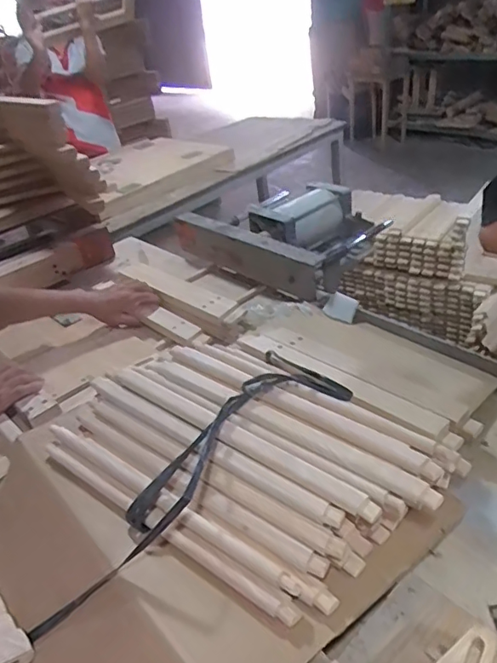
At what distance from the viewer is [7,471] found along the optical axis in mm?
799

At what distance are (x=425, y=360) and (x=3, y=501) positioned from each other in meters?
0.734

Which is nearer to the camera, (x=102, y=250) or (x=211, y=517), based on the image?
(x=211, y=517)

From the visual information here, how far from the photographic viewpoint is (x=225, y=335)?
1115 millimetres

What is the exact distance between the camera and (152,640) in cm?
54.3

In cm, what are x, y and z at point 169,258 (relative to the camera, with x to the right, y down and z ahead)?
(-22.3, -20.6, 150.8)

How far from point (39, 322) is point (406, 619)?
95.3 centimetres

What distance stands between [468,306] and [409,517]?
1514 millimetres

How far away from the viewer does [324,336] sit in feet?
3.420

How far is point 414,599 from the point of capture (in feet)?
1.989

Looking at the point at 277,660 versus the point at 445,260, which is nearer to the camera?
the point at 277,660

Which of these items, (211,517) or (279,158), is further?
(279,158)

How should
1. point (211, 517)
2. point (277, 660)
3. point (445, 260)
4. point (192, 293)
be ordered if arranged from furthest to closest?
point (445, 260)
point (192, 293)
point (211, 517)
point (277, 660)

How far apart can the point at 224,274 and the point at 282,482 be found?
0.866m

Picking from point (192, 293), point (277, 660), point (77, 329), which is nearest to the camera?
point (277, 660)

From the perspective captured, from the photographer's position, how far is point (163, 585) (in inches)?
22.69

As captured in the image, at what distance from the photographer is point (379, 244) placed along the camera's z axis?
2028 millimetres

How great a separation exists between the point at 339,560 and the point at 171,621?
0.190 metres

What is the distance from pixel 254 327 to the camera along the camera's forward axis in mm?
1131

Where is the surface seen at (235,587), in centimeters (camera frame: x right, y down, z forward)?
(-1.4, 27.4, 57.0)

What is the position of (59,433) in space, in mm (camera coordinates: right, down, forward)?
(-272, 147, 768)

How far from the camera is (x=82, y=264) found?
1.453 meters

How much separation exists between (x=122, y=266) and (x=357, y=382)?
880 mm
